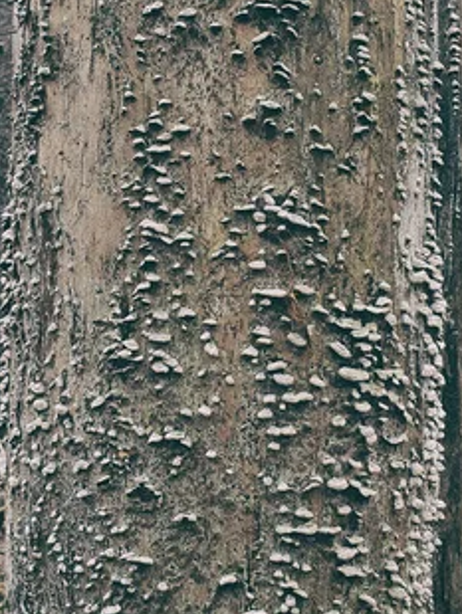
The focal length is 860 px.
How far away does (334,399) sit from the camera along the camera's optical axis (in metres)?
1.10

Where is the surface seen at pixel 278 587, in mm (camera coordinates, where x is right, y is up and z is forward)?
(57, -333, 1072)

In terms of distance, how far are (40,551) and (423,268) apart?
0.65 meters

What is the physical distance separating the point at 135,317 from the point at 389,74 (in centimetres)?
47

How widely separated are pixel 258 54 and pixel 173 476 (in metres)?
0.54

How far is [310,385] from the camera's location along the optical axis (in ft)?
3.56

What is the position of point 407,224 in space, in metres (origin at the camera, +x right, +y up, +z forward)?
(0.25, 0.11, 1.18)

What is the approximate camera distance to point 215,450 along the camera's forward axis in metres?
1.07

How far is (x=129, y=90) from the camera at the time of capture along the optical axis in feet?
3.58

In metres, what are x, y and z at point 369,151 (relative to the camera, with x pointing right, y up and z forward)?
(0.18, 0.21, 1.12)

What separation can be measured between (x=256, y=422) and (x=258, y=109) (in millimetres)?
389

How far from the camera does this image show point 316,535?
1082mm

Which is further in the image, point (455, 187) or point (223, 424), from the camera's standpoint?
point (455, 187)

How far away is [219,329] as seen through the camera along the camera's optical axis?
1073 mm

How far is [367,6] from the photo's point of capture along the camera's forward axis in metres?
1.11

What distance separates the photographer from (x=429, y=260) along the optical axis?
122cm

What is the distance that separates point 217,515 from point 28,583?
0.32m

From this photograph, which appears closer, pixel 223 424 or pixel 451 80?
pixel 223 424

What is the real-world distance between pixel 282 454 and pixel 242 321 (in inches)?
6.6

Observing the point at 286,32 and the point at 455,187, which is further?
the point at 455,187

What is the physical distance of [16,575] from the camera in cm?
125
